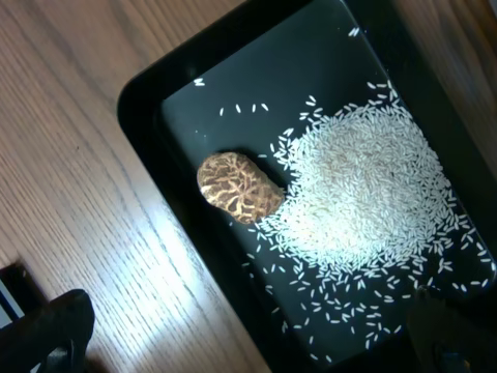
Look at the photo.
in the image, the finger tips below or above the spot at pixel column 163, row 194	below
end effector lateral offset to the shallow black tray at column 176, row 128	57 mm left
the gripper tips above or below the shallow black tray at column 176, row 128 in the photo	below
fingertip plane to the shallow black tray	182 mm
